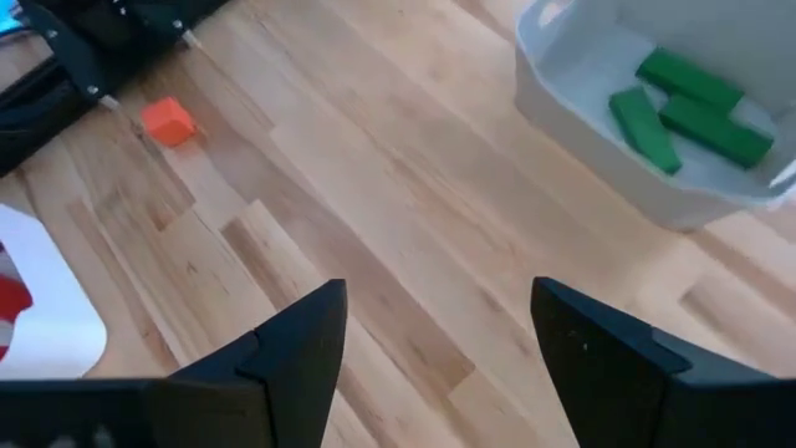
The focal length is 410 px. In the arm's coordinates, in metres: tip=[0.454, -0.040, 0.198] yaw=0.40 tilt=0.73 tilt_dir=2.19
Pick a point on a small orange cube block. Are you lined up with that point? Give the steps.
Small orange cube block: pixel (169, 126)
Where the gripper would land if it went straight down: (474, 343)
Offset right in the image: about -0.263 m
Offset up in the image: about 0.189 m
Image right, in the arm's axes = (cos(yaw), sin(yaw)) = (cos(0.40), sin(0.40)) = (0.921, 0.389)
Image up, in the arm's axes = (-sin(yaw), cos(yaw)) = (-0.389, 0.921)
Move = offset right * image right + offset up * image up = -0.263 * (0.921, 0.389) + 0.189 * (-0.389, 0.921) = (-0.316, 0.072) m
Target = tip + move = (0.454, -0.040) + (-0.316, 0.072) = (0.138, 0.032) m
Length of the move = sqrt((-0.316)^2 + 0.072^2) = 0.324 m
Lined up (within 0.02 m)? 0.324 >= 0.02, so no
